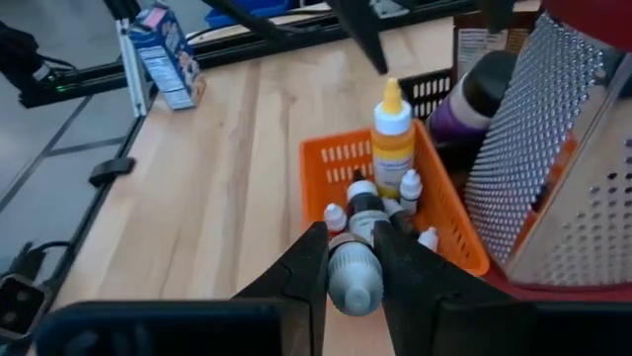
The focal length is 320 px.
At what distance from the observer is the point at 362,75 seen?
458 mm

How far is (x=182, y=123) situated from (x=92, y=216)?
170 mm

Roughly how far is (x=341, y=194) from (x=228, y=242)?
0.120 meters

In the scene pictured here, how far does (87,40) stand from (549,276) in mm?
3941

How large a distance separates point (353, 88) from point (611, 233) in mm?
330

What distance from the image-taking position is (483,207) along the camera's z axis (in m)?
0.231

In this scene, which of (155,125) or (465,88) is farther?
(155,125)

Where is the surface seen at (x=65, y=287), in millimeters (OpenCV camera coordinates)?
(-246, 104, 310)

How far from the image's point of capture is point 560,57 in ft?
0.469

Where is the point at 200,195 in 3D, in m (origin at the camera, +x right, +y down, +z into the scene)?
(-0.131, 0.016, 0.359)

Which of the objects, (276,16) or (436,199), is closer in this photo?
(436,199)

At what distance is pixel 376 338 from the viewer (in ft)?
0.751

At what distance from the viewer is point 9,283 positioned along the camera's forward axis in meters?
0.268

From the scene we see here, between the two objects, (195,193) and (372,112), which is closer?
(195,193)

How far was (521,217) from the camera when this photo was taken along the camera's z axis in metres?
0.192

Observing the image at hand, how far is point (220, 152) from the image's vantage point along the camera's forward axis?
402 millimetres

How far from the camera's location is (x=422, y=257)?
76 millimetres

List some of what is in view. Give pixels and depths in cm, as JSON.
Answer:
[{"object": "grater", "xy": [553, 148], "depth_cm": 15.8}, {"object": "orange basket", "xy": [446, 220], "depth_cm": 23.8}, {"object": "small grey-capped bottle", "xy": [353, 280], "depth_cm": 8.2}]
